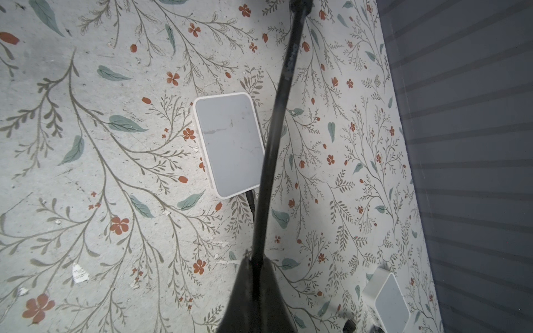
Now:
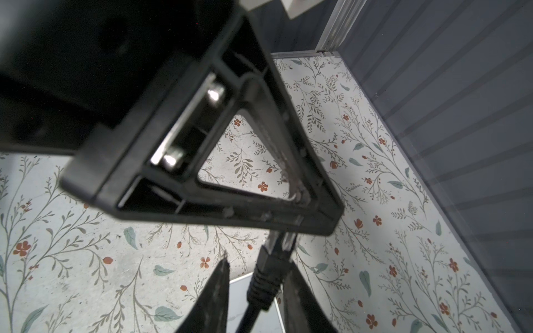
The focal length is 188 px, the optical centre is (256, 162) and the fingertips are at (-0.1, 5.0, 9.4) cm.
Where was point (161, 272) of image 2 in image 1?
[111, 76]
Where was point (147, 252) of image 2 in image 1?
[83, 45]
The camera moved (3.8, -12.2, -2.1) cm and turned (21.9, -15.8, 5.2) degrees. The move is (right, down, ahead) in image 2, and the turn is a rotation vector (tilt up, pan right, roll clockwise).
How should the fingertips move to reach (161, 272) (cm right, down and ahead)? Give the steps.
Same point in image 1: (111, 76)
Lens distortion: small, but non-square pixels can throw off triangulation
Depth by eye ~ 24.3 cm
Right of the camera ~ -12.3 cm
Down from the camera ~ 13.4 cm
Offset = (right, down, depth) - fingertips = (-12.3, 13.4, 24.3) - (-0.1, 5.0, 9.4) = (-12.2, 8.4, 14.9) cm
Between the fingers? no
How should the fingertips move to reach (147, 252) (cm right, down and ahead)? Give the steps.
Same point in image 1: (83, 45)
Lens distortion: small, but non-square pixels can throw off triangulation
Depth by eye ~ 24.8 cm
Right of the camera ~ -14.4 cm
Down from the camera ~ 11.2 cm
Offset = (right, down, depth) - fingertips = (-14.4, 11.2, 24.8) - (-0.1, 5.0, 9.4) = (-14.3, 6.2, 15.4) cm
Between the fingers? no
